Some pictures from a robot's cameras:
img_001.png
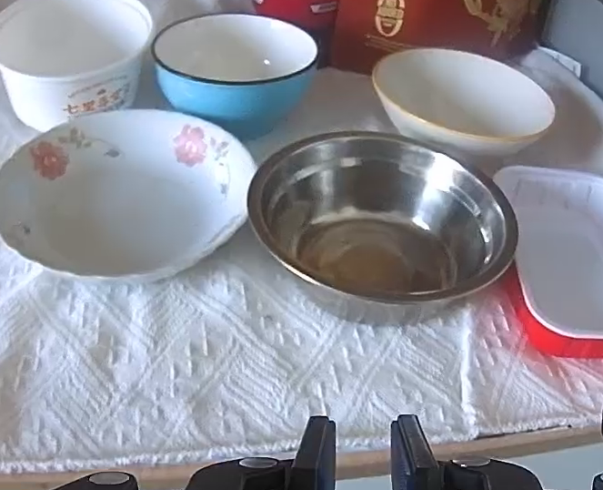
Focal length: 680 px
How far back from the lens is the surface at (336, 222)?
48.5 centimetres.
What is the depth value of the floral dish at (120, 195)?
49.1 centimetres.
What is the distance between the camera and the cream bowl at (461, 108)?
57.8 centimetres.
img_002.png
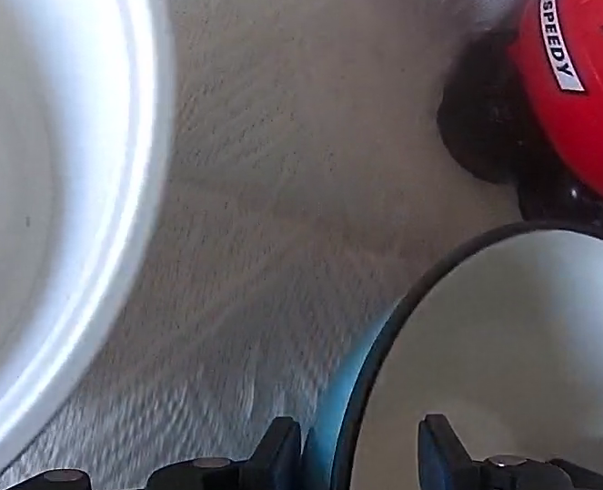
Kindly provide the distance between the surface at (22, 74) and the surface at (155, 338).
8.0 centimetres.
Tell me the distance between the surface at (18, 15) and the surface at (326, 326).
12.5 centimetres.
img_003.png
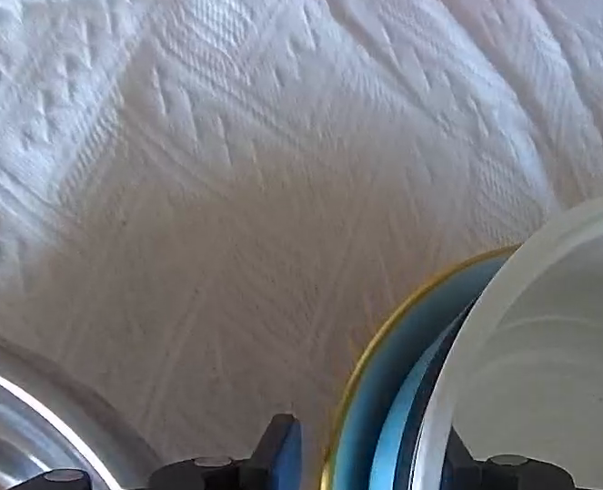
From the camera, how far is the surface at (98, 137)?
24.2 centimetres.
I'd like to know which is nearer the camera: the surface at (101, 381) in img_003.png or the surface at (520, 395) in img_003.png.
The surface at (520, 395) in img_003.png.
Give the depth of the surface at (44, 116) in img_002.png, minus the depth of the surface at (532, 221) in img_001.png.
-30.8 centimetres.
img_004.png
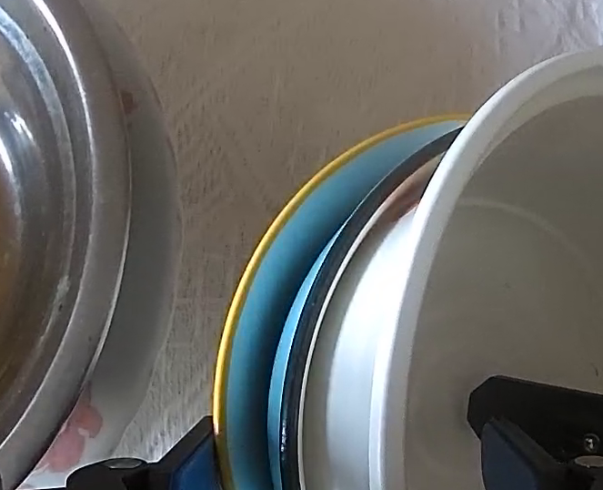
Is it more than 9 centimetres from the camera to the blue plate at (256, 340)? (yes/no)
Yes.
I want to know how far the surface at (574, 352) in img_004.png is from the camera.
18.0 centimetres.
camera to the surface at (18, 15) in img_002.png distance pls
16.5 centimetres.
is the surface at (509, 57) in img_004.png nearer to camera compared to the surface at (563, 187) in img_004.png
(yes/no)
No.
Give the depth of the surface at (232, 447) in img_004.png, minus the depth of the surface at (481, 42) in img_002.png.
-13.2 centimetres.
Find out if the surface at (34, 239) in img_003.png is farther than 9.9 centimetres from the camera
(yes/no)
Yes.
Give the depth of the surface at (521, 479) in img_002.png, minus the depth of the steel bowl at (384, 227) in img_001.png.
-39.4 centimetres.
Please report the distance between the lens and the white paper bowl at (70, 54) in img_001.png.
61.6 centimetres.
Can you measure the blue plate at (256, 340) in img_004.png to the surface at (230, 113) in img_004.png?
11.6 centimetres.
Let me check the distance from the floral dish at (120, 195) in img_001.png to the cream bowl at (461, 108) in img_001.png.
29.7 centimetres.
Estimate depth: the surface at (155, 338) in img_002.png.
17.8 centimetres.
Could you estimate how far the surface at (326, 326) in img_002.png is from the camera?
20.1 centimetres.
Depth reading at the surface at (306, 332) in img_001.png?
41.4 centimetres.
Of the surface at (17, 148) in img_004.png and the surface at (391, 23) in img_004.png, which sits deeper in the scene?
The surface at (391, 23) in img_004.png.
